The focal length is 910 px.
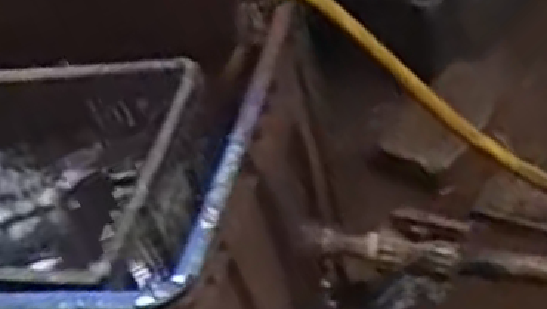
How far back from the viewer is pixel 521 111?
1.436m

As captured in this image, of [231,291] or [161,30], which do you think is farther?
[161,30]

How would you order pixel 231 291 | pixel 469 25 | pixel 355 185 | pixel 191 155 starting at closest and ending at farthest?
pixel 231 291 → pixel 191 155 → pixel 355 185 → pixel 469 25

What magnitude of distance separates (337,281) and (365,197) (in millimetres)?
222

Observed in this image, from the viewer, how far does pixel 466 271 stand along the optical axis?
0.998 meters

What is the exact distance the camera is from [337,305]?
117.8cm

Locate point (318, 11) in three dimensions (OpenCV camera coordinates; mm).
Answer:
(54, -168, 1088)

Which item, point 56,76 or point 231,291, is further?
point 56,76

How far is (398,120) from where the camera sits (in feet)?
4.201

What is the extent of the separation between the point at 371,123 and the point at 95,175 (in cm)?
38.0

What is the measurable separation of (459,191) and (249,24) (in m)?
0.465

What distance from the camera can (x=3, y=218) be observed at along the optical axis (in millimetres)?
1096

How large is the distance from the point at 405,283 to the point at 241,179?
410mm

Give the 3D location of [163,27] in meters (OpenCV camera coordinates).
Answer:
(-0.158, -0.184, 1.382)

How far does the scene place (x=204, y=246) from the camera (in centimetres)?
76.5

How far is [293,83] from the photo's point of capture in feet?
3.153

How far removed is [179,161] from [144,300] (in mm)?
346

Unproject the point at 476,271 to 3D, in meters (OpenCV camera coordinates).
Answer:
(0.227, 0.130, 1.001)

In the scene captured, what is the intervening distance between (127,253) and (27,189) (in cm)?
29.4

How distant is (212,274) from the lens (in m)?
0.771

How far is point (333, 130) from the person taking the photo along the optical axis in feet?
4.192

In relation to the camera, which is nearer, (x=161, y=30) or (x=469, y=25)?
(x=161, y=30)

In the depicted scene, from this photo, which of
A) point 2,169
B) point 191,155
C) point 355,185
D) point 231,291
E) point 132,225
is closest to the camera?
point 231,291
